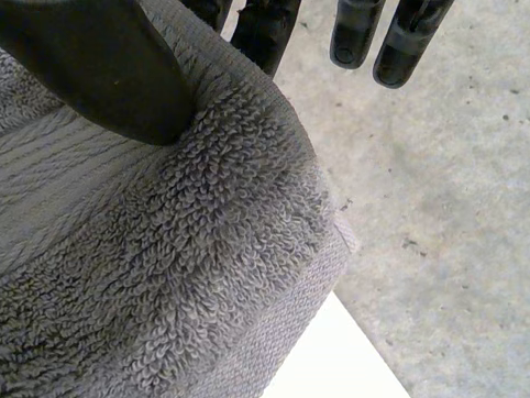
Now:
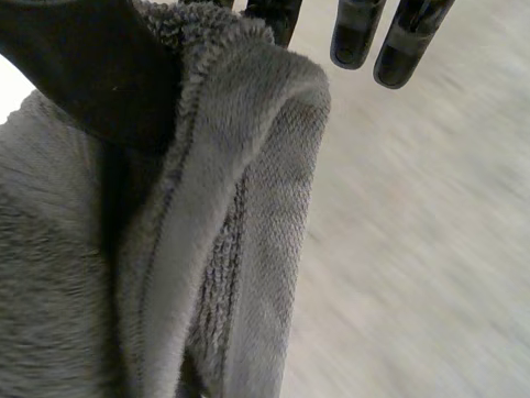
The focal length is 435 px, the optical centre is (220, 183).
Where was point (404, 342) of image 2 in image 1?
[420, 129]
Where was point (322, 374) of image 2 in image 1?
[334, 176]
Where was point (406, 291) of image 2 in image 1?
[422, 75]
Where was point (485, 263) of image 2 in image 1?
[512, 28]
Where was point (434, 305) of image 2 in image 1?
[454, 84]
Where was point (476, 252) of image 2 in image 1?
[502, 18]
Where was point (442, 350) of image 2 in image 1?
[462, 131]
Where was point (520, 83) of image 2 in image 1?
out of view
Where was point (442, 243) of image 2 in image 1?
[463, 15]
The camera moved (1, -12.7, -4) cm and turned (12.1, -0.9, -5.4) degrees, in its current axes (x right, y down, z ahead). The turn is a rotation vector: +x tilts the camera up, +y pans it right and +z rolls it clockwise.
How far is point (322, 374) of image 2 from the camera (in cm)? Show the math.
Same point in image 1: (334, 176)
Lens distortion: small
Corrected for the turn = (334, 176) rotated by (-12.1, 0.9, 5.4) degrees = (340, 281)
Shift in y = 281 − 374 = -93 px
Pixels from centre = 281 − 183 = 98 px
Depth = (focal length × move down − pixels from centre × move ahead) ÷ shift = (435 × (-12.7) − 98 × (-4)) ÷ (-93) = (-5524.5 − (-392)) ÷ (-93) = -5132.5 ÷ (-93) = 55.2 cm
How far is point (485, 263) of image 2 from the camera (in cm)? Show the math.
Same point in image 1: (512, 28)
Lens distortion: small
Corrected for the turn = (512, 28) rotated by (-12.1, 0.9, 5.4) degrees = (517, 151)
Shift in y = 151 − 263 = -112 px
Pixels from centre = 151 − 183 = -32 px
Depth = (focal length × move down − pixels from centre × move ahead) ÷ shift = (435 × (-12.7) − (-32) × (-4)) ÷ (-112) = (-5524.5 − 128) ÷ (-112) = -5652.5 ÷ (-112) = 50.5 cm
